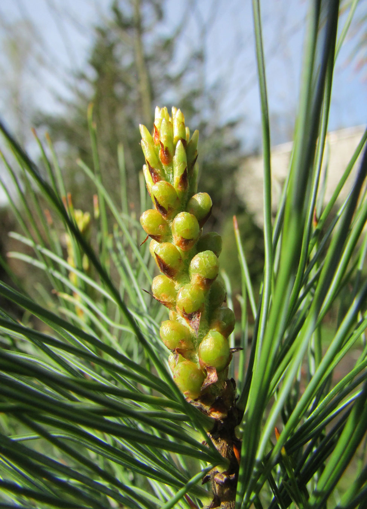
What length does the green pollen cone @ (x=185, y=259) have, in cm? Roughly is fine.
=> 5 cm
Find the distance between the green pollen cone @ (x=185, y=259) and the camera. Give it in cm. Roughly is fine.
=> 7 cm
